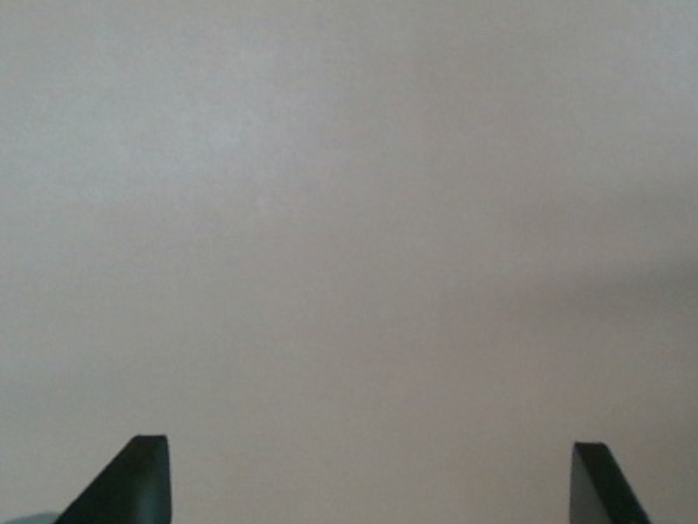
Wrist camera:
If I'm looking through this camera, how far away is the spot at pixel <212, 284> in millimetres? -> Around 630 mm.
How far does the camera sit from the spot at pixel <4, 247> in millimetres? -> Estimated at 646 mm.
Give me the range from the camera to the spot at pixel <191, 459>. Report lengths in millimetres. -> It's about 661 mm away.
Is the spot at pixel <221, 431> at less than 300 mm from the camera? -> Nope
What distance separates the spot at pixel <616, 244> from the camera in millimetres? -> Depth: 583 mm.
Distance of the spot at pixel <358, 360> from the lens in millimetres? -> 627 mm from the camera.
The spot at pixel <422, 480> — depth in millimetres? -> 639 mm from the camera.
